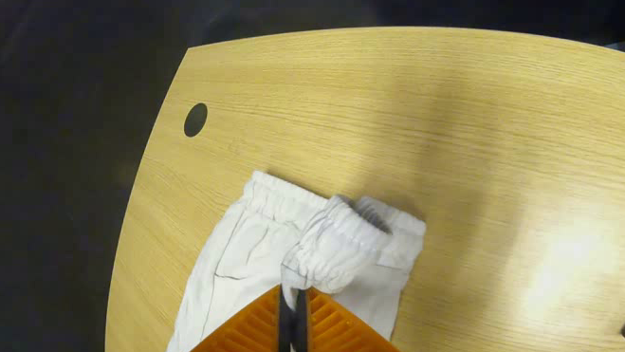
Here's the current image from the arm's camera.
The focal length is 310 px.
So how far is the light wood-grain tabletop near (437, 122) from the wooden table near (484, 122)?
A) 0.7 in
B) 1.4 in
B) 1.4 in
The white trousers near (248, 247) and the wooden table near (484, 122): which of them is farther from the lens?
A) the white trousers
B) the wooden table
A) the white trousers
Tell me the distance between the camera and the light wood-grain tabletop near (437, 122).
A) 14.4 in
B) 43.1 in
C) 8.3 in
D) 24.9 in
C) 8.3 in
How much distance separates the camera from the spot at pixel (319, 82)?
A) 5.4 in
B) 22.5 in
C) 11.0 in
C) 11.0 in
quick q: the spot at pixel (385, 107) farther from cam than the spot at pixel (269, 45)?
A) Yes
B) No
B) No
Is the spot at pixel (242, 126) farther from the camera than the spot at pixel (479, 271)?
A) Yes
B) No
A) Yes
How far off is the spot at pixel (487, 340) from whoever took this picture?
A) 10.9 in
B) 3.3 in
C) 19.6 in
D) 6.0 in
D) 6.0 in
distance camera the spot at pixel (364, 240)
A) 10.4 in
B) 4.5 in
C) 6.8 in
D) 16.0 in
C) 6.8 in
